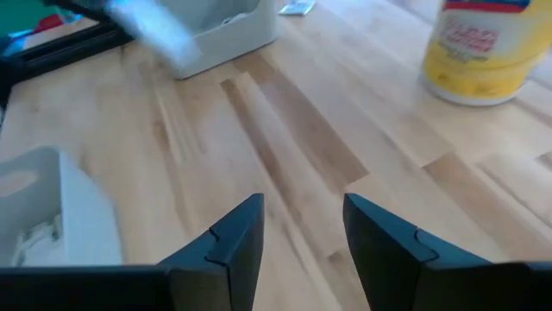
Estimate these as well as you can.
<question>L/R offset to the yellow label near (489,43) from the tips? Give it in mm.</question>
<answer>I'd say 173 mm to the right.</answer>
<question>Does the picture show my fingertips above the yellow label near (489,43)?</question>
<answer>No.</answer>
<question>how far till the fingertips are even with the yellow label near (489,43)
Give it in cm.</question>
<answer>Around 16.9 cm to go.</answer>
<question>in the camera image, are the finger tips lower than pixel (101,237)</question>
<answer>No.</answer>
